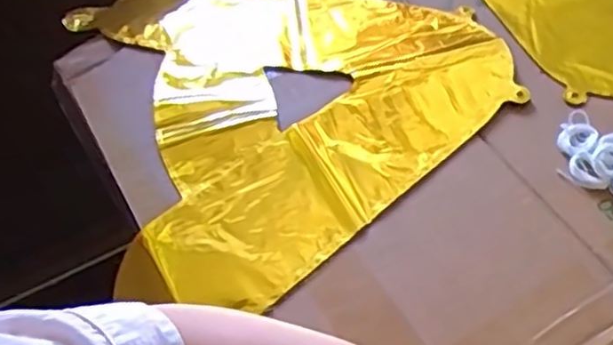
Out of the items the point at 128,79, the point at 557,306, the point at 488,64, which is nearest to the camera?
the point at 557,306

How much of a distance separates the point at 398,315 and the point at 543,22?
0.300 meters

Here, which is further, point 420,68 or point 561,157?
point 420,68

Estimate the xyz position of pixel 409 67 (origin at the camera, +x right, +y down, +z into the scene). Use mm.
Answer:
(85, -87, 562)

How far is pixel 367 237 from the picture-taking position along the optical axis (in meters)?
0.474

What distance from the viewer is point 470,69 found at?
1.792 ft

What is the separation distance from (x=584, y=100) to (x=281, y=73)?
9.64 inches

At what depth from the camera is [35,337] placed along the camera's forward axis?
1.040ft

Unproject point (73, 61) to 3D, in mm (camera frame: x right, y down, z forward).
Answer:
(-213, -101, 639)

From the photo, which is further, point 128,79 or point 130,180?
point 128,79

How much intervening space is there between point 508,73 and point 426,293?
0.661 feet

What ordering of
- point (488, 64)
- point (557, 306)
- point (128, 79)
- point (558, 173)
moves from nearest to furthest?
point (557, 306), point (558, 173), point (488, 64), point (128, 79)

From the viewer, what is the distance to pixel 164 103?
1.873 feet

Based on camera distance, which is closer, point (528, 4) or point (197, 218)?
point (197, 218)

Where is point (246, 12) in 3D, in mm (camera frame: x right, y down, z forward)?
(-54, -146, 626)

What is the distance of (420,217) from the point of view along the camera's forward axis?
479mm

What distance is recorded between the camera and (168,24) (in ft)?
2.091

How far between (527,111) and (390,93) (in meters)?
0.108

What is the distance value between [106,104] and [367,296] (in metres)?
0.292

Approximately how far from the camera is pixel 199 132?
54.6cm

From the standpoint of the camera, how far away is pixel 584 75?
1.750ft

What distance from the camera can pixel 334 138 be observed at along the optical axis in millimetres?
525

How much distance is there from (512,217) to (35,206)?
1.724 ft
